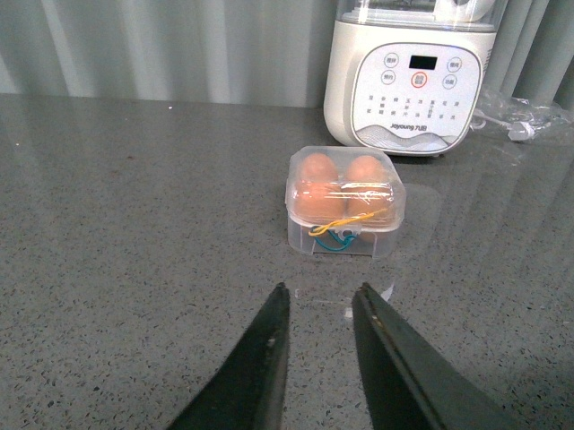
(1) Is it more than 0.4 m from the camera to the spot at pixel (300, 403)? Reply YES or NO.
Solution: NO
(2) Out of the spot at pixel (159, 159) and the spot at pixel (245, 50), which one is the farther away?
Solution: The spot at pixel (245, 50)
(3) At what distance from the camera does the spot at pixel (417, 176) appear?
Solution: 0.459 m
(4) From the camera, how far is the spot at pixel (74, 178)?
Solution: 0.415 m
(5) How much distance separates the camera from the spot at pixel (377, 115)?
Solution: 0.447 m
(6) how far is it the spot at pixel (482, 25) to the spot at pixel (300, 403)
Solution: 0.449 m
